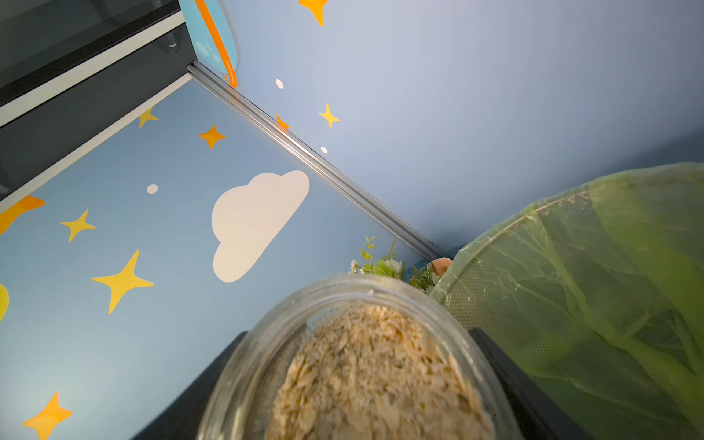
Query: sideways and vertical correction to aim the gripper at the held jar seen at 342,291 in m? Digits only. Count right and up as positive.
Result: [-0.004, 0.027]
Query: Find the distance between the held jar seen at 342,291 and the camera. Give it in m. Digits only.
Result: 0.083
